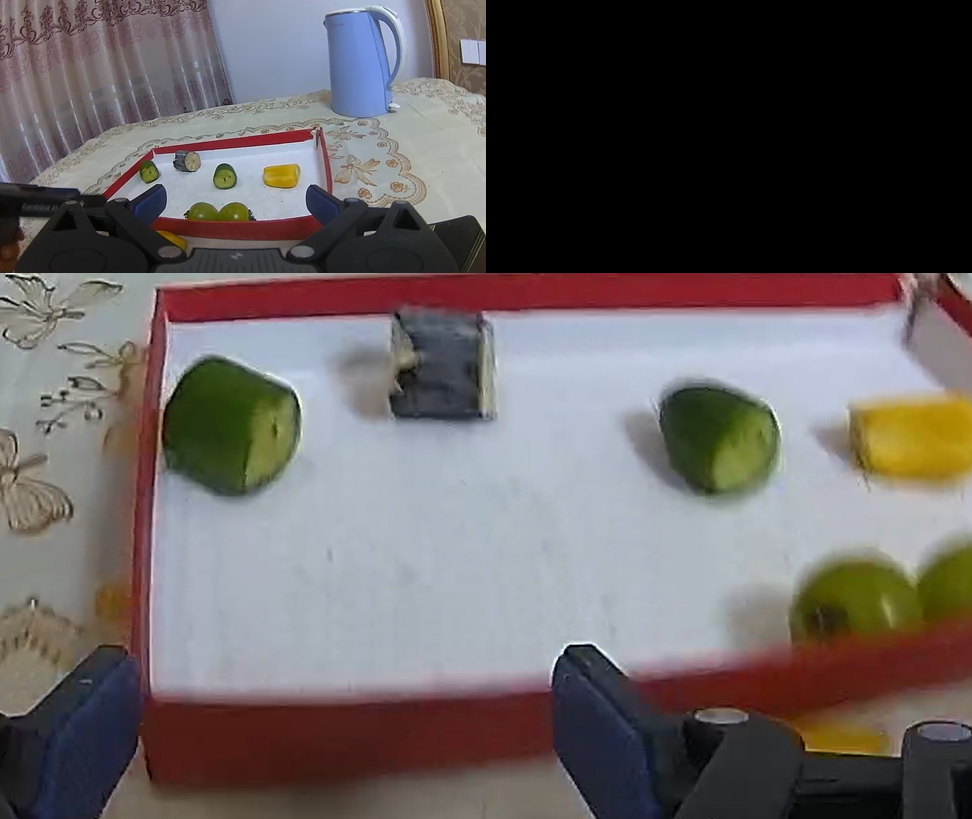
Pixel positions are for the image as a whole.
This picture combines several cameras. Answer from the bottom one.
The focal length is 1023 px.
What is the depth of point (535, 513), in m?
0.298
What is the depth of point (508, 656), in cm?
25.0
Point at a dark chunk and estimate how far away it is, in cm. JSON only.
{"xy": [440, 364], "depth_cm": 31.6}
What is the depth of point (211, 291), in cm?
34.8
